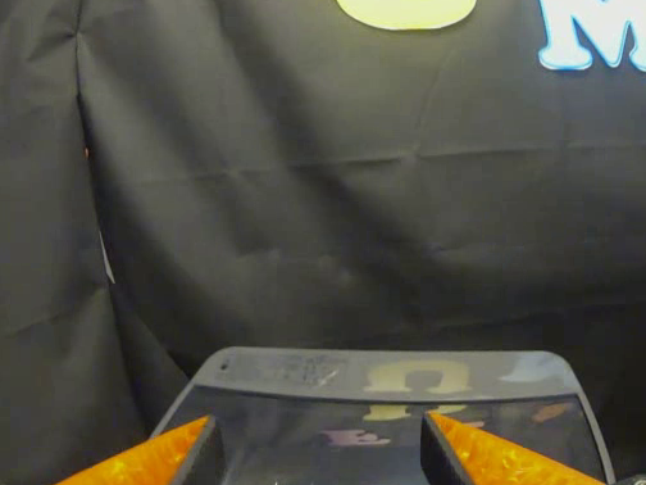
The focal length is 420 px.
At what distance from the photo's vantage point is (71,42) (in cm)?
58.2

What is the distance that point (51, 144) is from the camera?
1.888 ft

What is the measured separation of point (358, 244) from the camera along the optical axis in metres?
0.762

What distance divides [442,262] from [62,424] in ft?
2.541

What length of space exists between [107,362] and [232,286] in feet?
0.955

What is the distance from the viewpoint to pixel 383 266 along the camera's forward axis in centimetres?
77.1

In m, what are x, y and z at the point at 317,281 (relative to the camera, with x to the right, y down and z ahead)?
(-0.011, 0.083, 0.778)

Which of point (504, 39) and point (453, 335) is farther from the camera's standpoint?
point (453, 335)

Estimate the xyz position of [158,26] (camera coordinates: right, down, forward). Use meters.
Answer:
(-0.296, -0.444, 0.617)

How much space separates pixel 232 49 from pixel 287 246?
0.427 m

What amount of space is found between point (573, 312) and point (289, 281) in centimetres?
59.9

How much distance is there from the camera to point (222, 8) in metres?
0.641

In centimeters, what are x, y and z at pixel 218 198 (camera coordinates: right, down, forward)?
(-18.4, -9.0, 72.3)

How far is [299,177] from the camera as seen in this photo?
0.729m

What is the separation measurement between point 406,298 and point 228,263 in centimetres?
34.3

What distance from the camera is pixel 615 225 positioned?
2.318 ft

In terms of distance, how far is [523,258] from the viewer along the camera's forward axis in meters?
0.748

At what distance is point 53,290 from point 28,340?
105 mm

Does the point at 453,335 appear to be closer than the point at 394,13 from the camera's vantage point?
No

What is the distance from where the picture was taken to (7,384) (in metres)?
0.484
